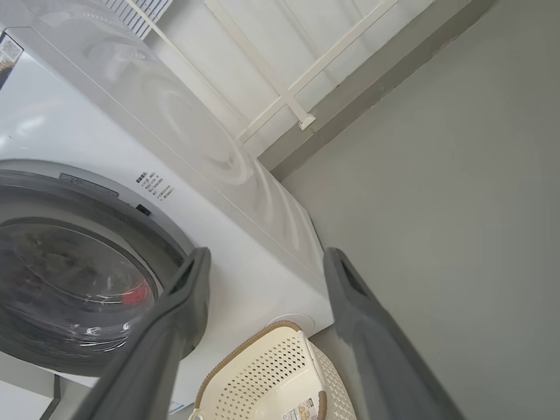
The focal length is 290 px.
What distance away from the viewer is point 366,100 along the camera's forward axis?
1.07 metres

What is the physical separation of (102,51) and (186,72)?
0.72m

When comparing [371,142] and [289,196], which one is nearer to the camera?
[289,196]

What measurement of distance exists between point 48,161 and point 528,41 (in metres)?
1.07

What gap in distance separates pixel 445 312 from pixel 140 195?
52.3 centimetres

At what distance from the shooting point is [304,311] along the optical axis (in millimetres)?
575

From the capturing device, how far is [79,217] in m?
0.36

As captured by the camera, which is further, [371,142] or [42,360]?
[371,142]

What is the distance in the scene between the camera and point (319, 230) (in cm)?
84.8

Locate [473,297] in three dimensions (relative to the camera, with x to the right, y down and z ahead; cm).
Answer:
(31.3, 14.2, 48.2)

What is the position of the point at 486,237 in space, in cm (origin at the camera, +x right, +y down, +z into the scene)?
(36.3, 4.9, 52.5)

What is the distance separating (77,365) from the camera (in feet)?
1.77

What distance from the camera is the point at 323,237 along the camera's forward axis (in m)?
0.82

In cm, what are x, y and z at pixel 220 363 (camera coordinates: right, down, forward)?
(-12.2, 31.6, 57.8)

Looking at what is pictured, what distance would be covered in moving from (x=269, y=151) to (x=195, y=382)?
0.93 meters

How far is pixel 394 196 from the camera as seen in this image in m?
0.74

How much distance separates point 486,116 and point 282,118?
2.462ft

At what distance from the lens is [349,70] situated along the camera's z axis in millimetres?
1239

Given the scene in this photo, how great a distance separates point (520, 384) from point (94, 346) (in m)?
0.71

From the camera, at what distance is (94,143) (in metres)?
0.34

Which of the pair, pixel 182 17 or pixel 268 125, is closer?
pixel 182 17

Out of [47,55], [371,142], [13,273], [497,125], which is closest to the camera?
[47,55]

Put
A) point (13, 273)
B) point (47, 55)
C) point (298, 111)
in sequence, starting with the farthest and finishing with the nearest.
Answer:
point (298, 111)
point (13, 273)
point (47, 55)
